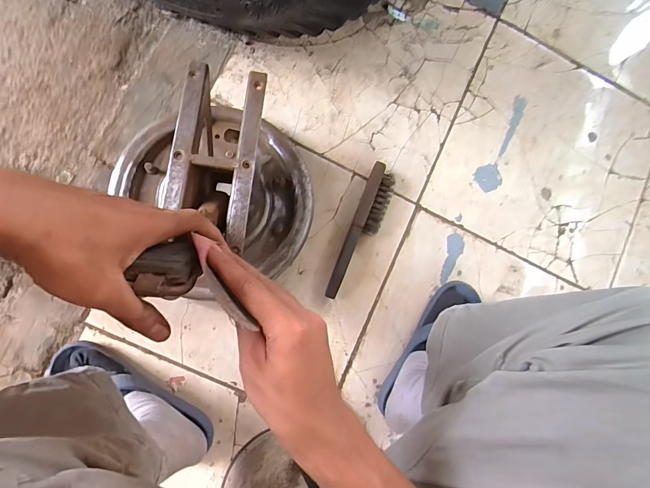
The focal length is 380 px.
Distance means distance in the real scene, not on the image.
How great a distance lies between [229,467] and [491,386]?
459 mm

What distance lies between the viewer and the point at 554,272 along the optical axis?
0.675 metres

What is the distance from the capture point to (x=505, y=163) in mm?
676

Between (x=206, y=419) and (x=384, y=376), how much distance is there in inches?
11.32

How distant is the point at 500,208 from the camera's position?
2.212 ft

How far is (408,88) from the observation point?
67.1cm

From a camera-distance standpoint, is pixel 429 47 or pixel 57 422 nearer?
pixel 57 422

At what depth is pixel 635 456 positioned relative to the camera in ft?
0.717

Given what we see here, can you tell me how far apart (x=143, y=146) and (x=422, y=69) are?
494 mm

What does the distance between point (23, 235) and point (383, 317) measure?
53.4 cm

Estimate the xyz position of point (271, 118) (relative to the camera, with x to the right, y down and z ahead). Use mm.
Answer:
(-91, -212, 637)

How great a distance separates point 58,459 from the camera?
0.915 ft

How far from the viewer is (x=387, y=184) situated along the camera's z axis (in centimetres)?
63.1

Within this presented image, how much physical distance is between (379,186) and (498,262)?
257 millimetres

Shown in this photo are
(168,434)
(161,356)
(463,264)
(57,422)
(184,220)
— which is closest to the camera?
(184,220)

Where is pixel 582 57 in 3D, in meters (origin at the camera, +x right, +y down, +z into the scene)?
(0.482, -0.349, 0.703)

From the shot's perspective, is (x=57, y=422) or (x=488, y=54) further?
(x=488, y=54)

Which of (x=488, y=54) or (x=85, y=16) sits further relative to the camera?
(x=488, y=54)

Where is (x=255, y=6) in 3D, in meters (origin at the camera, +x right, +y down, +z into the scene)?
(-0.091, -0.313, 0.496)

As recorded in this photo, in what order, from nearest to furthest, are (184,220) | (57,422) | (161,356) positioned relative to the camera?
(184,220) → (57,422) → (161,356)

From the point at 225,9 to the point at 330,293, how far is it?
0.449 metres

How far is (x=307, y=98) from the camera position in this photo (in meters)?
0.647

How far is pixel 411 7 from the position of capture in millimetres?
684
